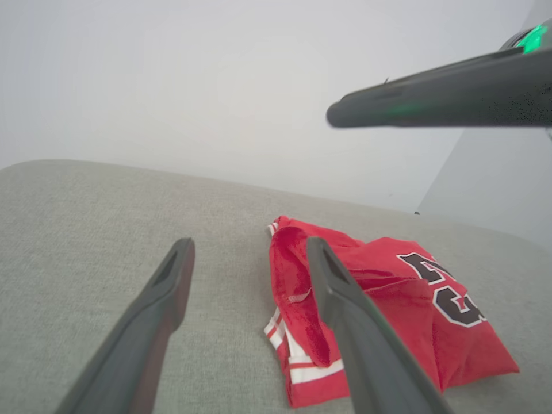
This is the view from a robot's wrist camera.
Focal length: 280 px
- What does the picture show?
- A red garment with white trim and black-and-white lettering or numbers lies crumpled on a grey surface in front of a pale wall, with dark gripper fingers in the foreground.
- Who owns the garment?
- Can't tell from the photo.
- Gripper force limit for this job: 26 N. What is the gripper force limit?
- The gripper force limit is 26 N.
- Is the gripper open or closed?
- It's open.
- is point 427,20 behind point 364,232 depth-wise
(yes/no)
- yes
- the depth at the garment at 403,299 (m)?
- The garment at 403,299 sits about 0.254 metres away.
